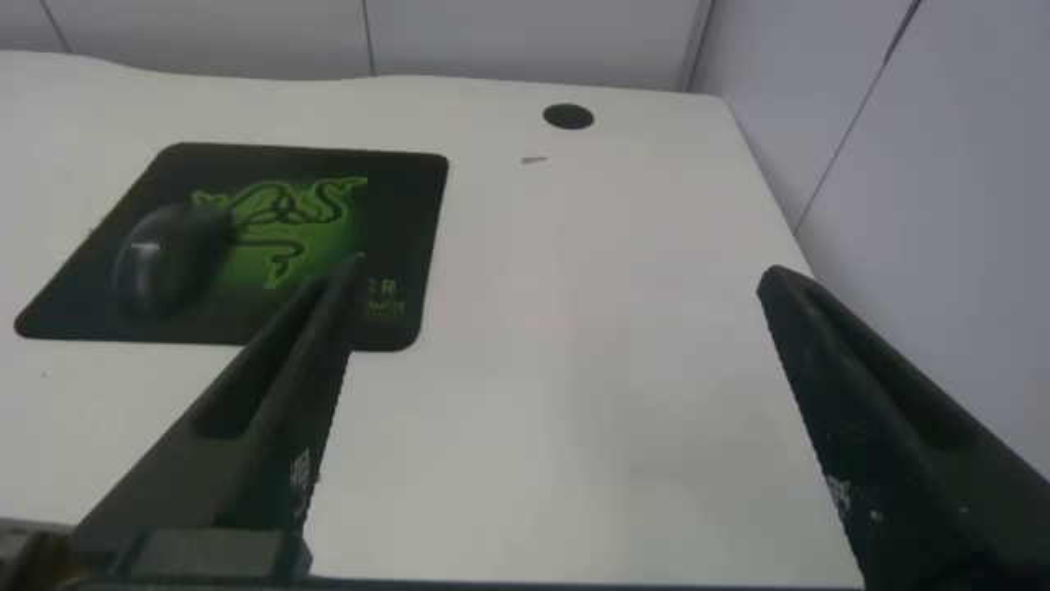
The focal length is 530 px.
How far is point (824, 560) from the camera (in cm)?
28.6
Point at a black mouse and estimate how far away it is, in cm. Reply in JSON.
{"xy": [176, 245], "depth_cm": 38.4}
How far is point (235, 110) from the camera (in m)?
0.577
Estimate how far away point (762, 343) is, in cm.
39.0
